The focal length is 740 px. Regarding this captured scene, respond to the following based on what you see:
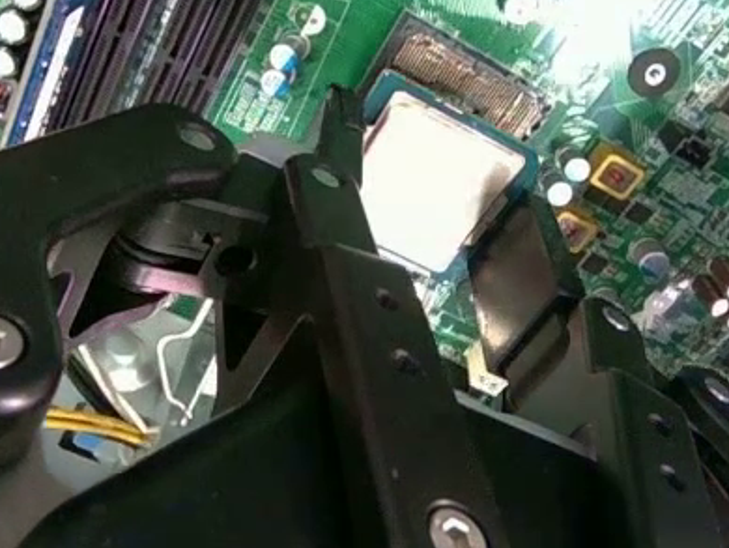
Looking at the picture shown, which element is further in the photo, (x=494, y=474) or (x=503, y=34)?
(x=503, y=34)

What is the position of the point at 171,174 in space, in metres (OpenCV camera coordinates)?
(-0.026, -0.013, 0.099)

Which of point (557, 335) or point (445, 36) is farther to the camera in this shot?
point (445, 36)

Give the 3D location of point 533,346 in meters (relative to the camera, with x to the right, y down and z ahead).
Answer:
(0.030, 0.013, 0.134)

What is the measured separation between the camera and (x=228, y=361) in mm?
111

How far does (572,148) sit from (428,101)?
2.12 inches

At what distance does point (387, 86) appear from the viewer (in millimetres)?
143

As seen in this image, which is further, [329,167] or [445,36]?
[445,36]

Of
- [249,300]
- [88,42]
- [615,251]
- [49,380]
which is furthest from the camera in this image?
[615,251]

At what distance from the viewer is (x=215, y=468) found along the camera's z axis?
69mm

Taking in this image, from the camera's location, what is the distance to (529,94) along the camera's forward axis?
173 mm

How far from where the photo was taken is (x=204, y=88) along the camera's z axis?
17.1 cm

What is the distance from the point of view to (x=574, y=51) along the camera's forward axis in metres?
0.17

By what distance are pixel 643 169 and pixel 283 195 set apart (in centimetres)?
10.6

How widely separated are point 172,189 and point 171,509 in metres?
0.05

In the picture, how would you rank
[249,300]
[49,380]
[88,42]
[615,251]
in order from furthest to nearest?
[615,251] → [88,42] → [249,300] → [49,380]

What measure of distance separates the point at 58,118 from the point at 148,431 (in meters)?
0.10

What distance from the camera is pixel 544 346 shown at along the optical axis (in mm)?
131

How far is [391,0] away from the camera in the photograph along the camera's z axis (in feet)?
0.53

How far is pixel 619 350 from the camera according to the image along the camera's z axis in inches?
4.62

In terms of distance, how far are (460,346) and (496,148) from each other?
3.33 inches

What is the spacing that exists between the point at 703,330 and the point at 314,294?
163 mm

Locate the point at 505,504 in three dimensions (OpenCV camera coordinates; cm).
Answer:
(1.5, 2.5, 8.2)
